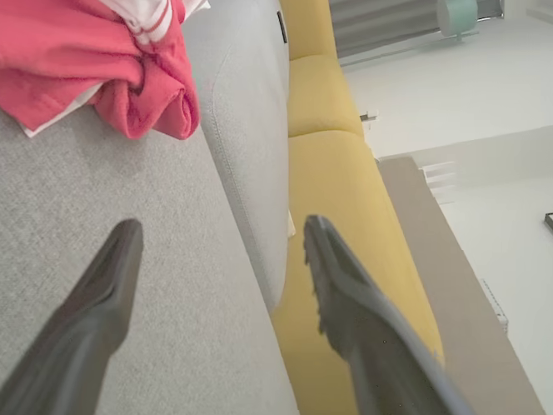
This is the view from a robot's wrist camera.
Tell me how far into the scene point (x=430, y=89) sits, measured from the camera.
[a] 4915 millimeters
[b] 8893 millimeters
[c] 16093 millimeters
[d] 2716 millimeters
d
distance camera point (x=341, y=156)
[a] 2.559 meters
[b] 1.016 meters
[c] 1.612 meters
c
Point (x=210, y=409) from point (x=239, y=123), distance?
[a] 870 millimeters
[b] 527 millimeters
b
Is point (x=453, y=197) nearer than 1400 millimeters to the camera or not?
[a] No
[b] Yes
a
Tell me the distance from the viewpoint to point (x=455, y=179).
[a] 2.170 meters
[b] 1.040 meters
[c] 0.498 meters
a
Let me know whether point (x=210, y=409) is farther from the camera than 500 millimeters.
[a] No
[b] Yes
a
